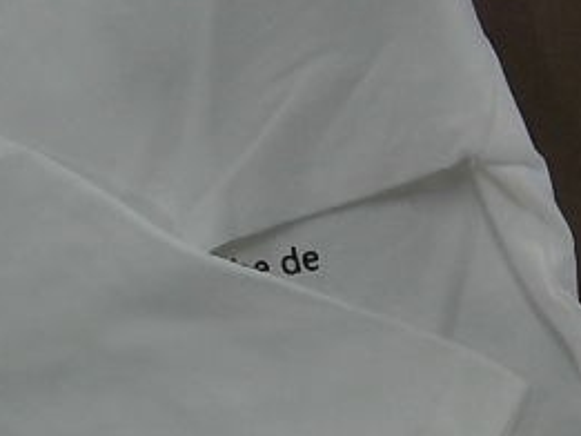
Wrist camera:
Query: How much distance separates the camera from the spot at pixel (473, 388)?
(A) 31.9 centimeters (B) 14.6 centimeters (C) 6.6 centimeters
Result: (A)
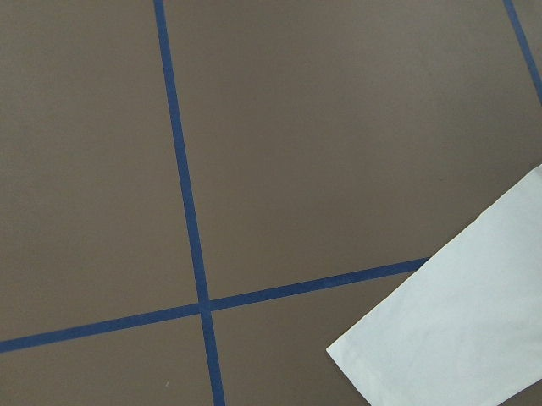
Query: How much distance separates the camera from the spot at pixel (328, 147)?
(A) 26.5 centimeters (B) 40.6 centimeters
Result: (B)
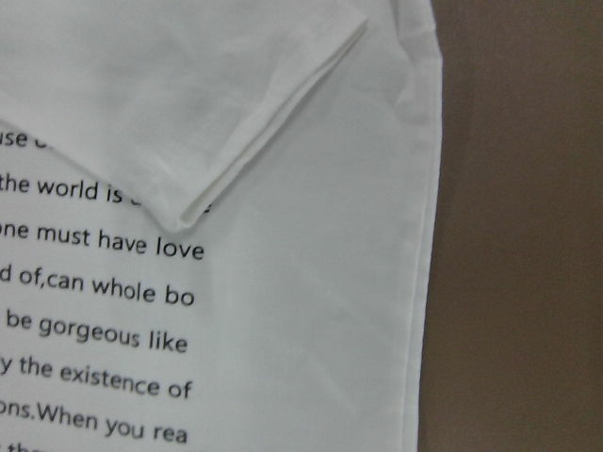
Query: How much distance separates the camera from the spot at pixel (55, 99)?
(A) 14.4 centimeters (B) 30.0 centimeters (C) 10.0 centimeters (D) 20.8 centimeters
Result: (D)
